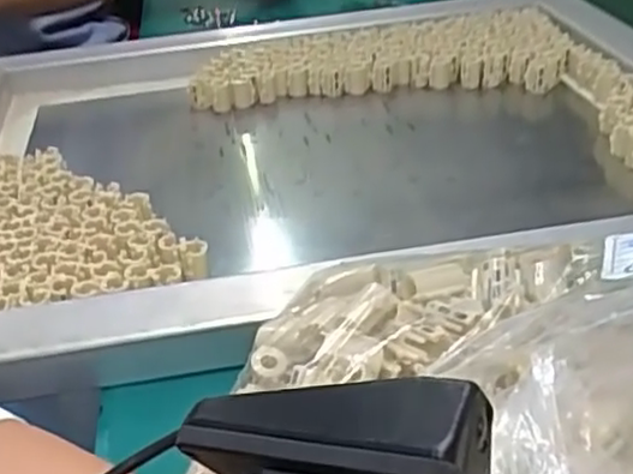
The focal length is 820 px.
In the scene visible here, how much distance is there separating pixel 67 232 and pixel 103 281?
0.197 feet

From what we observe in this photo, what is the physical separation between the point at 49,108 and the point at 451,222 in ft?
1.17

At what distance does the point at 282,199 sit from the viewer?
504 mm

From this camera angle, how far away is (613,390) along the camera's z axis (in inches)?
10.45

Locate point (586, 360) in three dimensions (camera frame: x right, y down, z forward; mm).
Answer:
(83, 38, 254)

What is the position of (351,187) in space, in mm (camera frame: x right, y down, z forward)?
(21, -29, 496)

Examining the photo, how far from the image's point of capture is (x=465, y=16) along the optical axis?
676 mm

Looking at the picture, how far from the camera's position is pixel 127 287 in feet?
1.24

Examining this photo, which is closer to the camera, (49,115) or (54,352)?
(54,352)

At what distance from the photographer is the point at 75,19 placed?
0.84 metres

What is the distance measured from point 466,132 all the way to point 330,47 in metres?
0.14

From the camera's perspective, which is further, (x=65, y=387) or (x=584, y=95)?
(x=584, y=95)

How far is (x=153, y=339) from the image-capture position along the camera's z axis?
343 mm

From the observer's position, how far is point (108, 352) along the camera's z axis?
34.2 cm

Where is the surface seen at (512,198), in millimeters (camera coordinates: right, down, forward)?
(109, -21, 463)

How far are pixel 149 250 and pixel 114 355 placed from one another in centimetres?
8.1

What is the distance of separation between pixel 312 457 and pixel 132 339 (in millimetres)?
182

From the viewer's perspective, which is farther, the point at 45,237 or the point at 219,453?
the point at 45,237

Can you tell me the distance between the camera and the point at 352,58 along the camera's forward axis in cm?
63.6

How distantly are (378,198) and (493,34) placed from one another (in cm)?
22.0

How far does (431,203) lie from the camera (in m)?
0.46

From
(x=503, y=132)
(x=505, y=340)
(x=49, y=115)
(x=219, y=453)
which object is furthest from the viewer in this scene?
(x=49, y=115)

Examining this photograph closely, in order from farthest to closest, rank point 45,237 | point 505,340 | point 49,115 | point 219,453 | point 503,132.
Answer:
point 49,115, point 503,132, point 45,237, point 505,340, point 219,453
